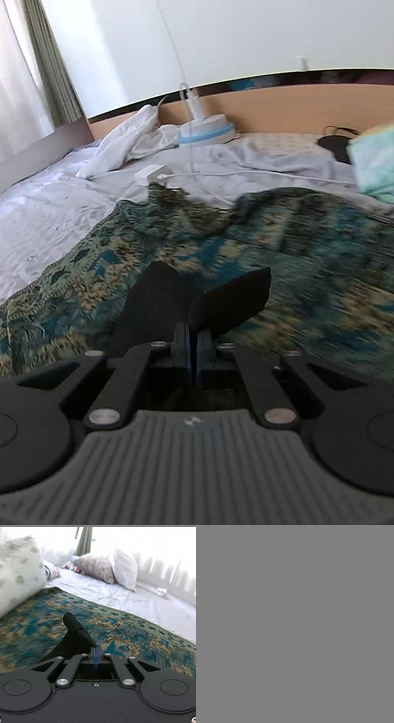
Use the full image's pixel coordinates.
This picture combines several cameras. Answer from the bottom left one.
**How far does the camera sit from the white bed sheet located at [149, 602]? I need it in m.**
~0.728 m

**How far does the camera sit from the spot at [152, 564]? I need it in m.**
~1.191 m

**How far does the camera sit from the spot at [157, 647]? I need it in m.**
~0.352 m

